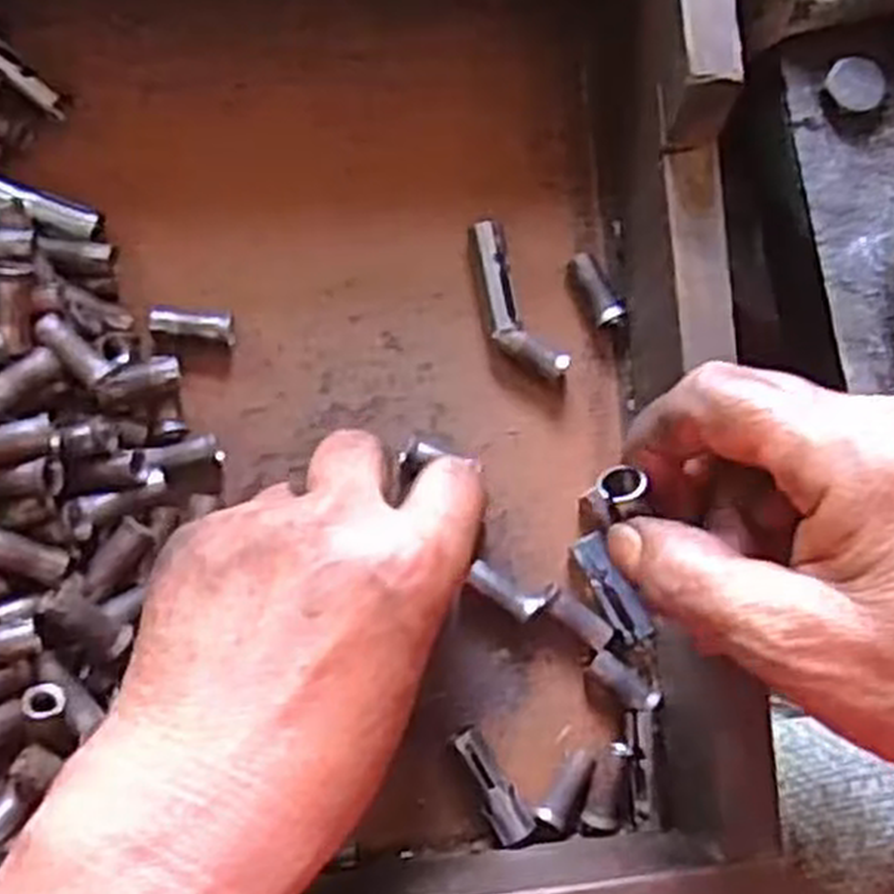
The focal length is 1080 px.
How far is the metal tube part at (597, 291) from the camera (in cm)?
36.3
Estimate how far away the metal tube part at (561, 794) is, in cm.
33.7
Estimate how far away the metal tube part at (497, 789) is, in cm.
33.5
